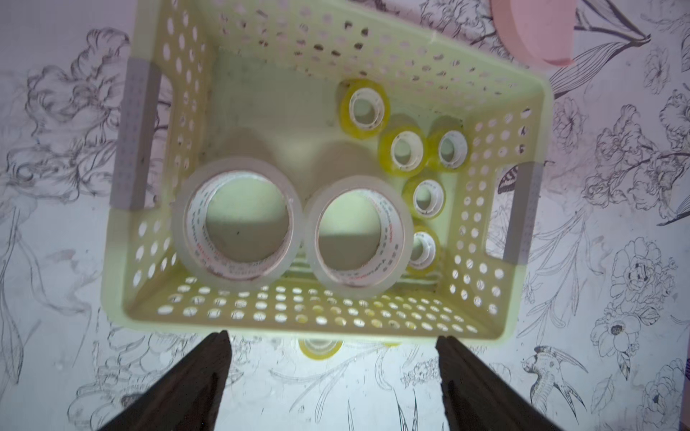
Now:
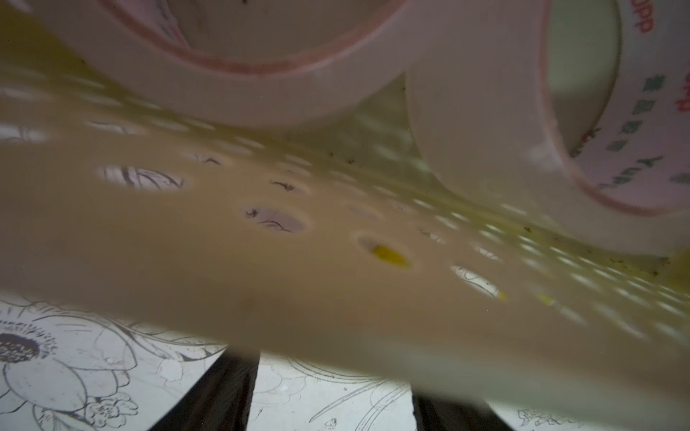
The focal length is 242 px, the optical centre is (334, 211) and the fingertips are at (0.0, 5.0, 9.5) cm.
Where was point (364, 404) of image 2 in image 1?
[317, 394]
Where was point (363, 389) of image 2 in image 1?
[314, 384]
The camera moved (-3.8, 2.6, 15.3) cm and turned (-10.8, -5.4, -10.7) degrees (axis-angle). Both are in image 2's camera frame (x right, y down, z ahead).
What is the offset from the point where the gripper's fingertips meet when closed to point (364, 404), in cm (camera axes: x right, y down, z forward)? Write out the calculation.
Same point in image 1: (317, 394)
Lens distortion: small, but non-square pixels can throw off triangulation
Depth by eye ≈ 13.1 cm
Right of the camera ≈ 1.7 cm
Down from the camera ≈ 9.8 cm
From the fingertips = (right, down, depth) - fingertips = (1.7, 9.8, 13.1) - (0.0, 5.0, 9.5) = (1.7, 4.8, 3.6) cm
Between the fingers? no
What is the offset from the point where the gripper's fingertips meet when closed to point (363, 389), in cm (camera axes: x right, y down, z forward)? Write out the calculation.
Same point in image 1: (314, 384)
Lens distortion: small, but non-square pixels can throw off triangulation
Depth by eye ≈ 12.8 cm
Right of the camera ≈ 1.6 cm
Down from the camera ≈ 8.8 cm
From the fingertips = (right, down, depth) - fingertips = (1.6, 8.8, 12.8) - (0.0, 5.0, 9.5) = (1.6, 3.8, 3.3) cm
Between the fingers? no
